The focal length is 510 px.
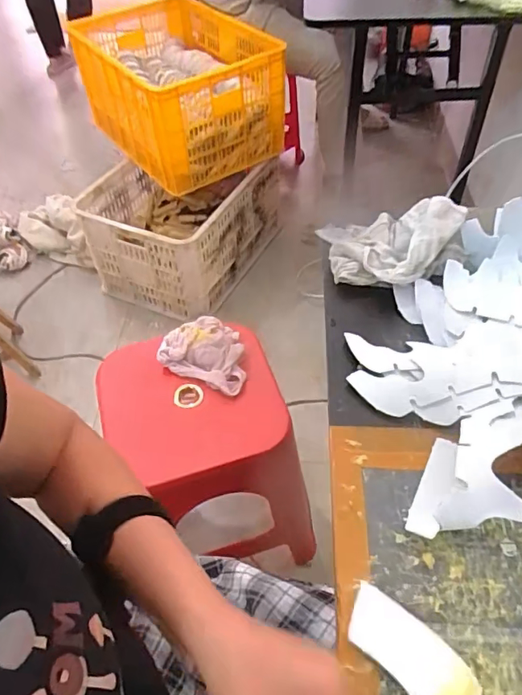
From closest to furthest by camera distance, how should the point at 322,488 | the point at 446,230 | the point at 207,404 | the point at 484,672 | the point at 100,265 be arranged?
the point at 484,672 < the point at 446,230 < the point at 207,404 < the point at 322,488 < the point at 100,265

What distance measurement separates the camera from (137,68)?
64.20 inches

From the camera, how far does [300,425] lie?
1365mm

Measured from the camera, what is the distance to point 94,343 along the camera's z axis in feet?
5.136

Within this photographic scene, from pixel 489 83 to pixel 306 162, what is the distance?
33.56 inches

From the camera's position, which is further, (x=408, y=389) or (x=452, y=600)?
(x=408, y=389)

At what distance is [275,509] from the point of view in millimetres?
857

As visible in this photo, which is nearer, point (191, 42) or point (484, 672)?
point (484, 672)

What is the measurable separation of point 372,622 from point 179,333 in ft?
1.979

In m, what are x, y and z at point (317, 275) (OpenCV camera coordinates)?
(0.181, -0.233, 1.652)

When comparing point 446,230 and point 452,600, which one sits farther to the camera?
point 446,230

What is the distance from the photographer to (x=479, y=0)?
45.21 inches

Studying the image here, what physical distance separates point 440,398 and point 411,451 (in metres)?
0.056

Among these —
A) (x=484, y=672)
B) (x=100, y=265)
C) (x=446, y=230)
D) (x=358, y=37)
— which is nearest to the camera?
(x=484, y=672)

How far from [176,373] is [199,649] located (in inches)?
23.01

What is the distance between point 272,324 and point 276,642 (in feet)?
4.280

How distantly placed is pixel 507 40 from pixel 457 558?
1.274 meters

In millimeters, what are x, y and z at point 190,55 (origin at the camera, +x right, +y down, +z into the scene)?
(-233, -956, 1695)

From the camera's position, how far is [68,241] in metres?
1.779

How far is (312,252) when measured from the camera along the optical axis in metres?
1.735

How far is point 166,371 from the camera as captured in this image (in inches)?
33.87

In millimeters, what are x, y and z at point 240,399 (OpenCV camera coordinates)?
(-33, 86, 833)

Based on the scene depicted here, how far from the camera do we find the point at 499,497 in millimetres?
389
